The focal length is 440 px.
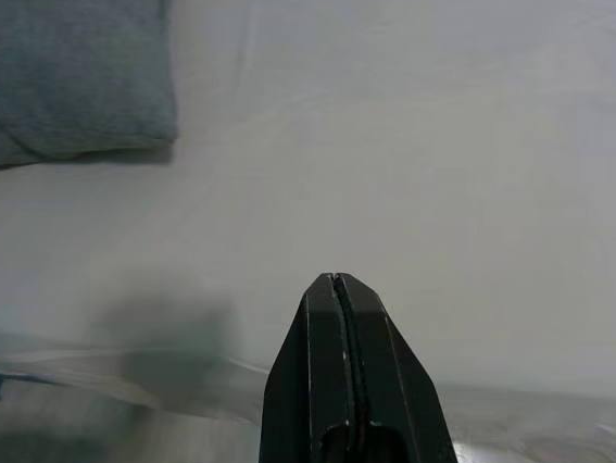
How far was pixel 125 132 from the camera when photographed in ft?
1.03

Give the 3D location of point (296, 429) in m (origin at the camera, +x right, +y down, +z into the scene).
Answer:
(-0.002, 0.030, 0.066)

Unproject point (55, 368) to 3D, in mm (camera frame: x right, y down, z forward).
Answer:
(-187, 102, 320)

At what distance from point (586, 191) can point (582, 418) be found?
14.2 cm

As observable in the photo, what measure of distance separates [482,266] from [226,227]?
0.17 metres

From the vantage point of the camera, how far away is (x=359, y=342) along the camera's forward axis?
0.256 feet

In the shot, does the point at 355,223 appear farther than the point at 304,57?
No

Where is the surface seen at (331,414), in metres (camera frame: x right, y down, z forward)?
(0.004, 0.028, 0.067)

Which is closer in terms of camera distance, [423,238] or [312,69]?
[423,238]

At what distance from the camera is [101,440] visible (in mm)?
839

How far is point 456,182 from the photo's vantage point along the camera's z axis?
303 mm

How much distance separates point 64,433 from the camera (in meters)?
0.85

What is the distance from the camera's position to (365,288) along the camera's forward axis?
0.309 ft

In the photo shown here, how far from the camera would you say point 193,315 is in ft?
0.96

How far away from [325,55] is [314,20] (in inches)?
1.89

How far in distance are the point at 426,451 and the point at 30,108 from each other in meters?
0.34

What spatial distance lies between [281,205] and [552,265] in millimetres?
177

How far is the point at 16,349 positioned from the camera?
321 millimetres

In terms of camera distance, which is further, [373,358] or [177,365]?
[177,365]

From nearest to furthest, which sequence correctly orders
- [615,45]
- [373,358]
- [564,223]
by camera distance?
[373,358] < [564,223] < [615,45]

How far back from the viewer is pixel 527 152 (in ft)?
1.01

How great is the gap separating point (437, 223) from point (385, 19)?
0.21 metres

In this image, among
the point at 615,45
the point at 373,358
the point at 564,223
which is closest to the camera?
the point at 373,358
